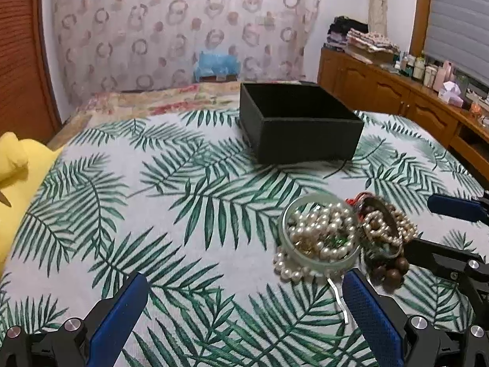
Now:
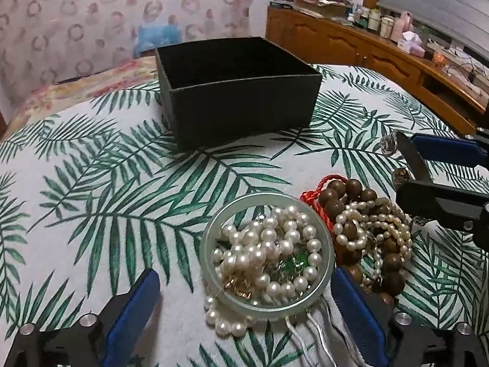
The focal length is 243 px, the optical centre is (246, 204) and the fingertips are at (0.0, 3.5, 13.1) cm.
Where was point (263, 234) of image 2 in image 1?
[320, 217]
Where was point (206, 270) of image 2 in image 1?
[283, 234]
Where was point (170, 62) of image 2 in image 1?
[260, 97]
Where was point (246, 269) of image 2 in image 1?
[309, 236]
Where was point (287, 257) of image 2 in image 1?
[332, 235]
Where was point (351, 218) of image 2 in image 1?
[376, 217]
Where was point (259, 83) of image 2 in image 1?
[321, 124]
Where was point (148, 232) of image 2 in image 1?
[236, 211]
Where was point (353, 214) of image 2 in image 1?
[377, 215]
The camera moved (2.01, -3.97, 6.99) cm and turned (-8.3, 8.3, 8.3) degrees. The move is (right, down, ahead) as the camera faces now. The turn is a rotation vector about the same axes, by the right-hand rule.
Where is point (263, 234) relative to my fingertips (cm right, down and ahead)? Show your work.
Match in image 1: (320, 217)
Lens distortion: small
Corrected for the turn = (320, 217) rotated by (8.3, -8.3, -8.3) degrees = (282, 174)
Shift in y = 174 - 234 = -60 px
Pixels from centre = 174 - 204 = -30 px
Depth = (focal length * move down - pixels from centre * move ahead) / shift = (243 * (-3.97) - (-30) * 6.99) / (-60) = (-964.71 - (-209.7)) / (-60) = -755.01 / (-60) = 12.6 cm
Right of the camera = (x - centre x) * depth / focal length = (263 - 246) * 12.6 / 243 = 0.9 cm
Down from the camera = (y - centre y) * depth / focal length = (234 - 204) * 12.6 / 243 = 1.6 cm
Offset = (right, down, depth) - fingertips = (0.9, 1.6, 12.6) - (0.0, 3.5, 13.1) = (0.9, -1.9, -0.5) cm
Between the fingers? no
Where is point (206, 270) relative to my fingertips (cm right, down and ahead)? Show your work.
Match in image 1: (283, 234)
Lens distortion: small
Corrected for the turn = (283, 234) rotated by (8.3, -8.3, -8.3) degrees = (249, 196)
Shift in y = 196 - 270 = -74 px
Pixels from centre = 196 - 204 = -8 px
Depth = (focal length * move down - pixels from centre * move ahead) / shift = (243 * (-3.97) - (-8) * 6.99) / (-74) = (-964.71 - (-55.92)) / (-74) = -908.79 / (-74) = 12.3 cm
Right of the camera = (x - centre x) * depth / focal length = (206 - 246) * 12.3 / 243 = -2.0 cm
Down from the camera = (y - centre y) * depth / focal length = (270 - 204) * 12.3 / 243 = 3.3 cm
Offset = (right, down, depth) - fingertips = (-2.0, 3.3, 12.3) - (0.0, 3.5, 13.1) = (-2.0, -0.2, -0.8) cm
Between the fingers? maybe
